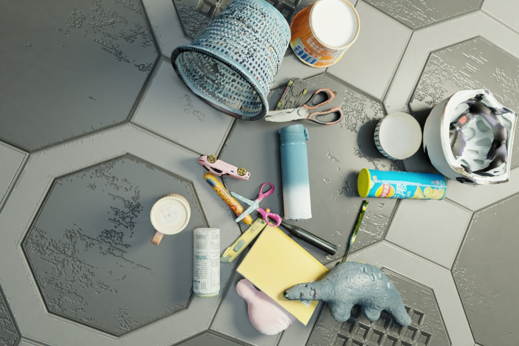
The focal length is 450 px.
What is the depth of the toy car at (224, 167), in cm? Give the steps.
Edge pixels: (198, 157), (248, 179)
Physical size parallel to the image plane ~ 12.3 cm
Size in pixels = sqrt((248 - 198)**2 + (179 - 157)**2) = 55 px
Distance from the camera = focal length * physical size / size in pixels = 450 * 12.3 / 55 = 100.6 cm
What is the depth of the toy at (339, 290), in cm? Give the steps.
Edge pixels: (283, 291), (402, 298)
Physical size parallel to the image plane ~ 27.9 cm
Size in pixels = sqrt((402 - 283)**2 + (298 - 291)**2) = 119 px
Distance from the camera = focal length * physical size / size in pixels = 450 * 27.9 / 119 = 105.5 cm
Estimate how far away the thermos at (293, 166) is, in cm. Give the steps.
Edge pixels: (293, 124), (299, 219)
Physical size parallel to the image plane ~ 22.1 cm
Size in pixels = sqrt((299 - 293)**2 + (219 - 124)**2) = 95 px
Distance from the camera = focal length * physical size / size in pixels = 450 * 22.1 / 95 = 104.7 cm
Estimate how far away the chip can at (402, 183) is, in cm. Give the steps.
Edge pixels: (357, 182), (446, 185)
Physical size parallel to the image plane ~ 21.9 cm
Size in pixels = sqrt((446 - 357)**2 + (185 - 182)**2) = 89 px
Distance from the camera = focal length * physical size / size in pixels = 450 * 21.9 / 89 = 110.7 cm
